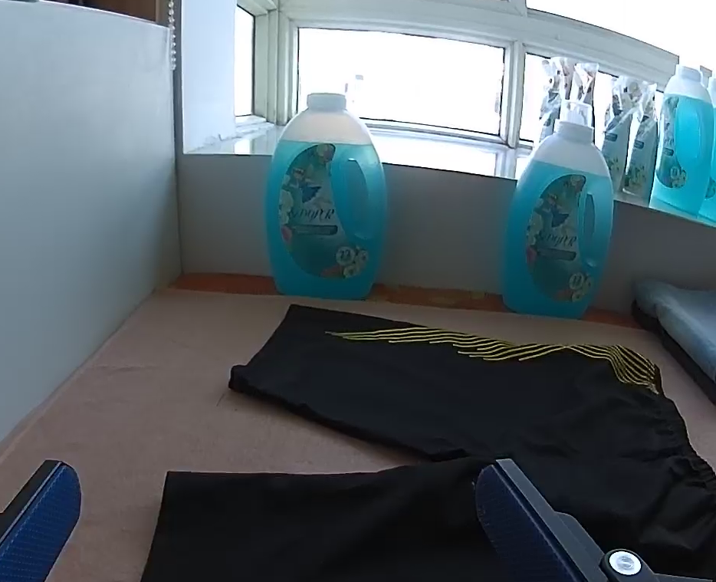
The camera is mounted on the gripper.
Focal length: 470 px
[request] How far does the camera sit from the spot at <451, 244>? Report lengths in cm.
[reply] 70.1 cm
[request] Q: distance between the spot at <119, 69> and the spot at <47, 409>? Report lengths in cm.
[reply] 38.4 cm
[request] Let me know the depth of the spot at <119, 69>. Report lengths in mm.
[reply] 452 mm
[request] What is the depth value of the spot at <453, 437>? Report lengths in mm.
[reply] 370 mm
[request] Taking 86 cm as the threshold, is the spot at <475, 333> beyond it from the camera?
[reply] no
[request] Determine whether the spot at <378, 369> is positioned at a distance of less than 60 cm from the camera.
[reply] yes
